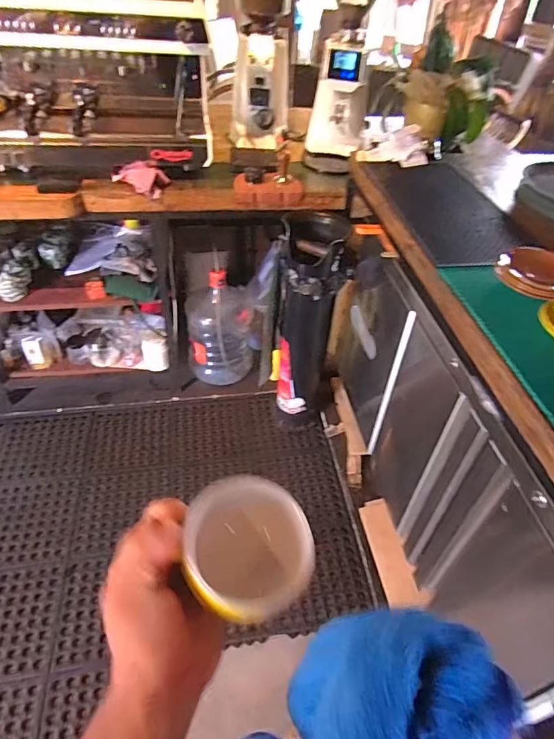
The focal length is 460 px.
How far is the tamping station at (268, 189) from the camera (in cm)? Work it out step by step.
Endpoints: (233, 190), (303, 190)
Real size: about 23.1 cm
Size in the image = 303 - 233 = 70 px
Distance = focal length * real size / size in the image = 460 * 23.1 / 70 = 151.8 cm
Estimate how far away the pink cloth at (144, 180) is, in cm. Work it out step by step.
Endpoints: (118, 169), (163, 190)
Real size: about 15.2 cm
Size in the image = sqrt((163 - 118)^2 + (190 - 169)^2) = 50 px
Distance = focal length * real size / size in the image = 460 * 15.2 / 50 = 139.8 cm
